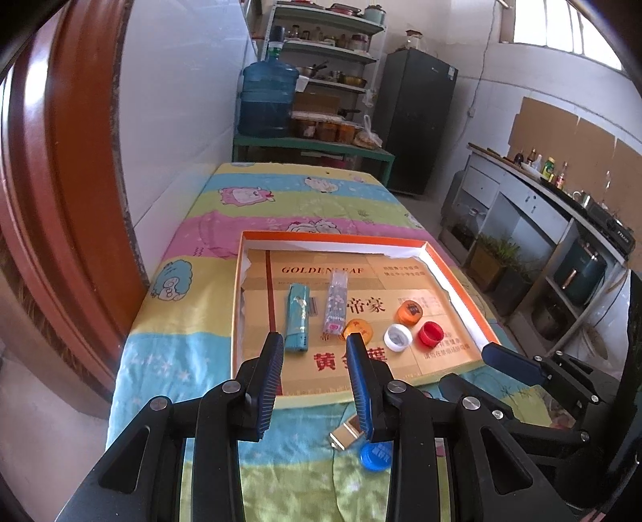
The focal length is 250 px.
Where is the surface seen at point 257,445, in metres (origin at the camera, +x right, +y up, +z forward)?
(-0.047, -0.133, 0.157)

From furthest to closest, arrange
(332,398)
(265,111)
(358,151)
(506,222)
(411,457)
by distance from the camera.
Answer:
(506,222)
(358,151)
(265,111)
(332,398)
(411,457)

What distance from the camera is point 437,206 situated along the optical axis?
7.353ft

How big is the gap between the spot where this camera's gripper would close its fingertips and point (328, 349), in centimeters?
11.6

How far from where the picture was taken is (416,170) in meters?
2.114

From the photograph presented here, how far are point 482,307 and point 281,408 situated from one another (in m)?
0.340

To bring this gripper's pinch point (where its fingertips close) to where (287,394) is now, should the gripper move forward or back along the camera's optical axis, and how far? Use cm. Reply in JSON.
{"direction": "forward", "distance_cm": 6.6}

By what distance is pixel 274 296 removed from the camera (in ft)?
0.896

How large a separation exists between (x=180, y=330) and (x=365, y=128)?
1254 mm

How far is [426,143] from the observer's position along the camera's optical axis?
6.329ft

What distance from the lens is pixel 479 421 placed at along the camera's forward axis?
54 mm

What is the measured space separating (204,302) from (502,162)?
150.5cm

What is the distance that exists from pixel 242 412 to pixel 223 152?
0.883 m

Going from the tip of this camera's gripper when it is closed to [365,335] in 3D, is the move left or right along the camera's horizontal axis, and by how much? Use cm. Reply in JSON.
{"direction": "right", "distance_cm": 5.0}

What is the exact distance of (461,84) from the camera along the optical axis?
1.581 metres

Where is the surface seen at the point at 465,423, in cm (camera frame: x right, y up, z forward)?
(4.5, -4.5, 5.5)

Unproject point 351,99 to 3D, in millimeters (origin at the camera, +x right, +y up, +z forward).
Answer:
(341, 1701, 1951)

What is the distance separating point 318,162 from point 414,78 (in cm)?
118.1

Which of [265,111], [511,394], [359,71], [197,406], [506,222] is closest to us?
[197,406]

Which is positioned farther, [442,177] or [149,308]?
[442,177]

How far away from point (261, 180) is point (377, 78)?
2.043m

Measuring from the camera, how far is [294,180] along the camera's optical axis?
59.8 centimetres

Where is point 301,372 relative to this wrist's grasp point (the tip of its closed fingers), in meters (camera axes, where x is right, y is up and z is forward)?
(-0.014, -0.054, 0.085)

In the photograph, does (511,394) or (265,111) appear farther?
(265,111)

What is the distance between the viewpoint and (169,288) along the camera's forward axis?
261 millimetres

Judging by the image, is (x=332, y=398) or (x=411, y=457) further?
(x=332, y=398)

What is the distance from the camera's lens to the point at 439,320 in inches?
11.56
